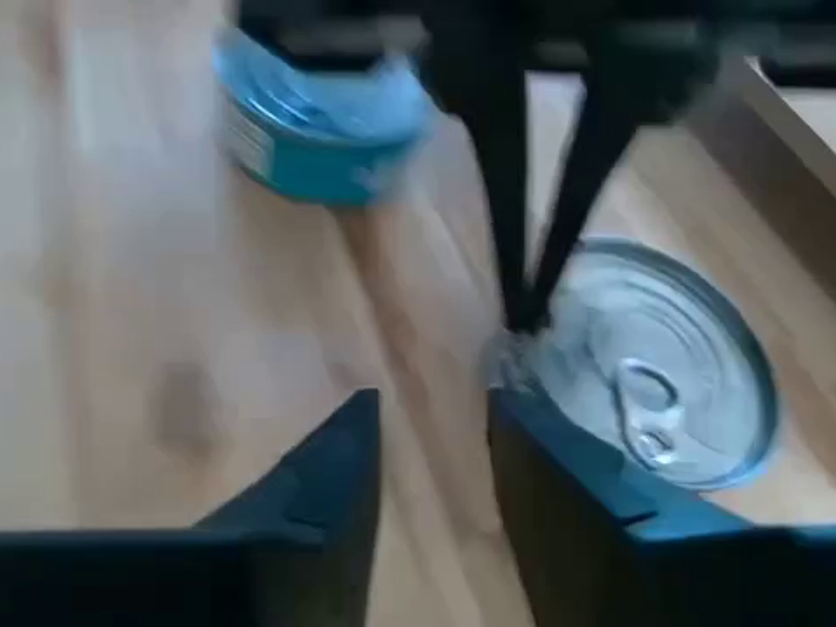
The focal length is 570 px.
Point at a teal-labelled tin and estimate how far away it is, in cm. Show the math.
Location: (321, 129)
Opposite edges: (228, 108), (415, 141)
Size in pixels = √((415 − 228)² + (141 − 108)²) = 190 px
Real size ≈ 6.7 cm
Depth = focal length × real size ÷ size in pixels = 570 × 6.7 ÷ 190 = 20.1 cm
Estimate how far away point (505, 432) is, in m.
0.092
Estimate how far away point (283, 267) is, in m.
0.200
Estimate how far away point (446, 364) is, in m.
0.193
